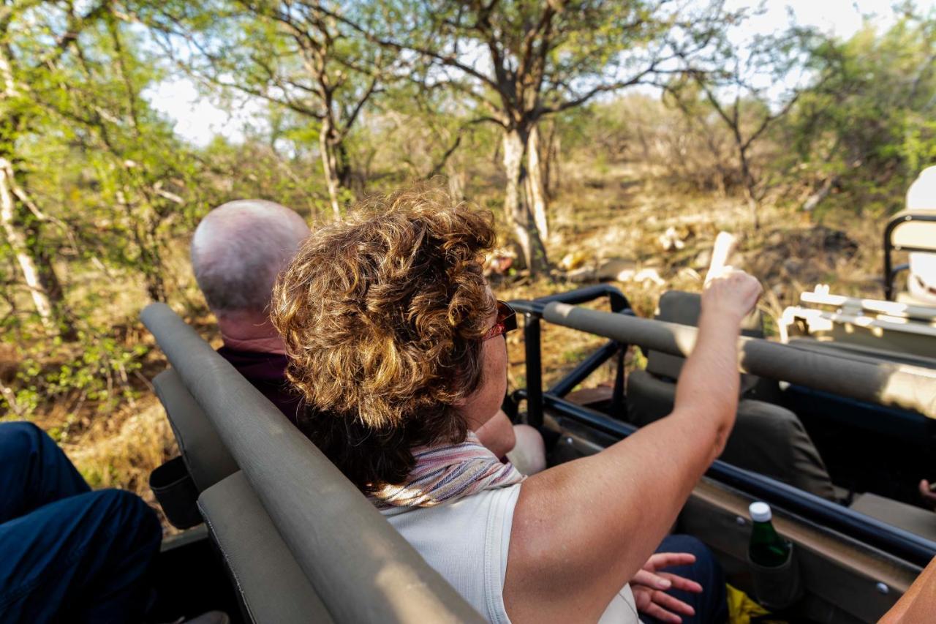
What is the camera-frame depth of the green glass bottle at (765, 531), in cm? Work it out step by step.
Edges: (766, 503), (767, 567)
True span across the view ≈ 16.9 cm
Apparent span = √((767 − 766)² + (567 − 503)²) = 64 px
Focal length ≈ 490 px
Depth = focal length × true span ÷ apparent span = 490 × 16.9 ÷ 64 = 129.4 cm
